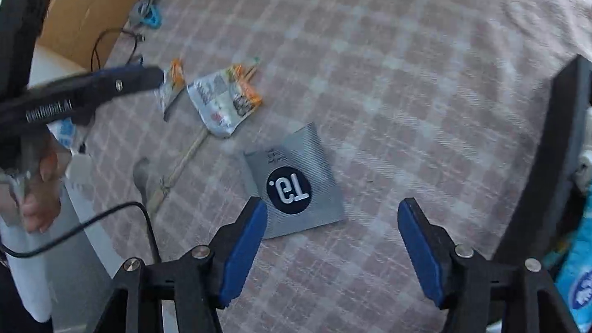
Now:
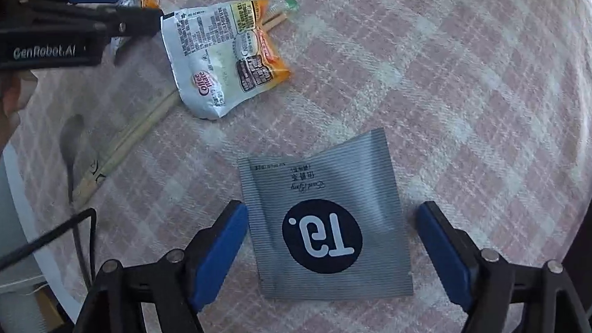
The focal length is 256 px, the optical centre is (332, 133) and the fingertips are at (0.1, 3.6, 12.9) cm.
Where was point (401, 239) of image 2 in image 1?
[332, 184]
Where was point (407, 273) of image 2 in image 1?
[341, 203]
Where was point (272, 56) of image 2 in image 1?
[252, 94]
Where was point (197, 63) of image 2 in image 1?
[212, 107]
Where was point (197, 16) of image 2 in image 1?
[206, 82]
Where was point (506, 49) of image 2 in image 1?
[405, 36]
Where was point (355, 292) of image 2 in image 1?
[314, 221]
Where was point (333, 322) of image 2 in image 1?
[315, 254]
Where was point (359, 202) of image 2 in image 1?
[306, 164]
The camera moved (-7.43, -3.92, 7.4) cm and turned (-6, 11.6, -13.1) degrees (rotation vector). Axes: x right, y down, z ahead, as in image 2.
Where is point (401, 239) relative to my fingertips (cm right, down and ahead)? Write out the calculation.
Match in image 1: (332, 184)
Lens distortion: small
With the camera's turn undone = (332, 184) rotated by (6, -11.6, 13.1) degrees = (272, 150)
Parallax in x = 272 - 401 = -129 px
Pixels from centre = 272 - 332 = -60 px
Depth = (focal length × move right - pixels from centre × move ahead) / parallax = (256 × (-7.43) - (-60) × 7.4) / (-129) = (-1902.08 - (-444)) / (-129) = -1458.08 / (-129) = 11.3 cm
Right of the camera ≈ 3.3 cm
Down from the camera ≈ 5.2 cm
Offset = (right, down, depth) - fingertips = (3.3, 5.2, 11.3) - (0.1, 3.6, 12.9) = (3.2, 1.6, -1.6) cm
Between the fingers? maybe
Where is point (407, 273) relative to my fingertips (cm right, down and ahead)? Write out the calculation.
Match in image 1: (341, 203)
Lens distortion: too large to triangulate
Depth ≈ 11.3 cm
Right of the camera ≈ 3.9 cm
Down from the camera ≈ 7.2 cm
Offset = (right, down, depth) - fingertips = (3.9, 7.2, 11.3) - (0.1, 3.6, 12.9) = (3.8, 3.6, -1.6) cm
Between the fingers? no
